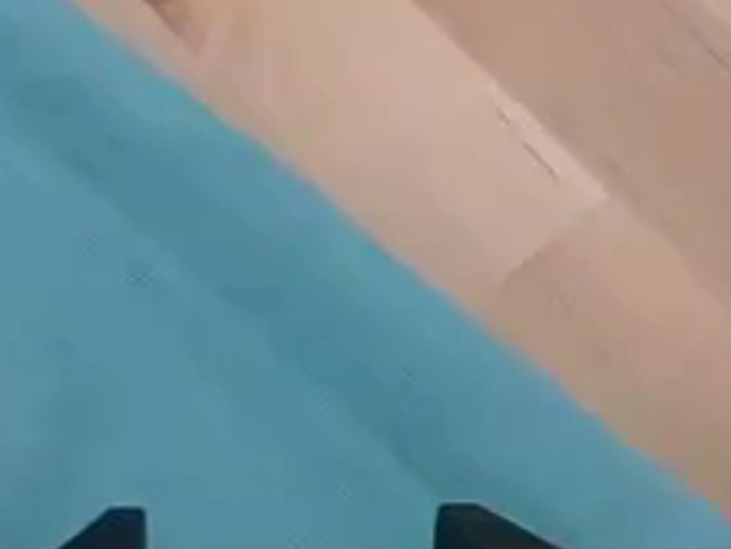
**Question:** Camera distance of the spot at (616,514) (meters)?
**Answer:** 0.199 m or so.

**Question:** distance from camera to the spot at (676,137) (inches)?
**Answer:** I'd say 9.0 in.

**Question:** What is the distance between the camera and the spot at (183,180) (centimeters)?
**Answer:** About 22.0 cm from the camera.

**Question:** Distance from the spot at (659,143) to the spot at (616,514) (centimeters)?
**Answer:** It's about 7.5 cm.

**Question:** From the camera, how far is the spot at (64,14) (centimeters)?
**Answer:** Looks like 23.4 cm.

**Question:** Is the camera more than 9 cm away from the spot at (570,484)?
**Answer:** Yes

